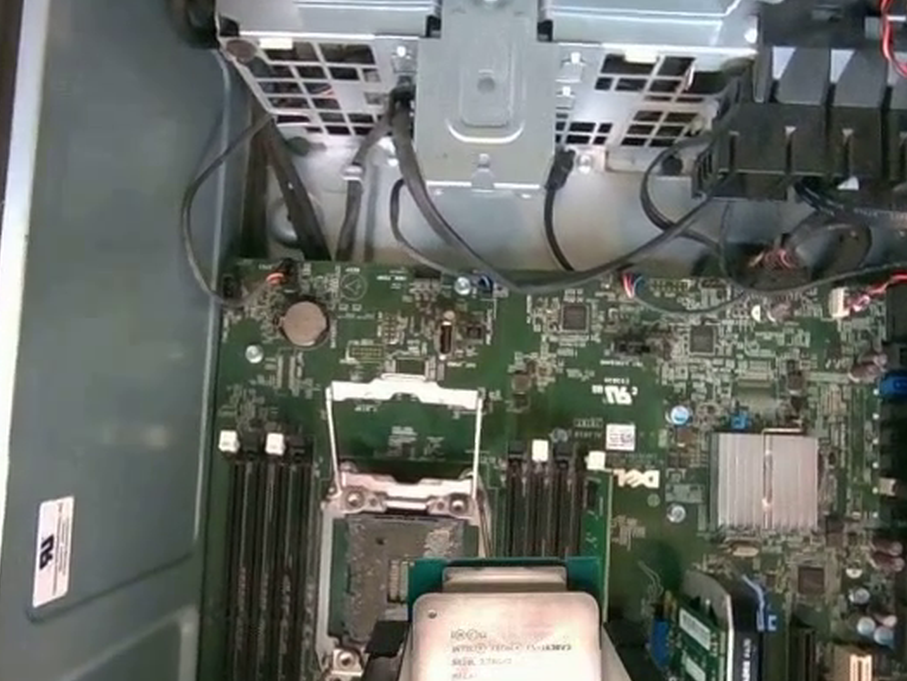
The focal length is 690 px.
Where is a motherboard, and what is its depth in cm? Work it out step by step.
Location: (408, 415)
Endpoints: (211, 484), (881, 509)
Apparent span = √((881 − 211)² + (509 − 484)²) = 670 px
Actual span ≈ 30.3 cm
Depth = focal length × actual span / apparent span = 690 × 30.3 / 670 = 31.2 cm
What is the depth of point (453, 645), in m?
0.15
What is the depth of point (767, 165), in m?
0.24
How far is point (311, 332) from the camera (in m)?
0.31
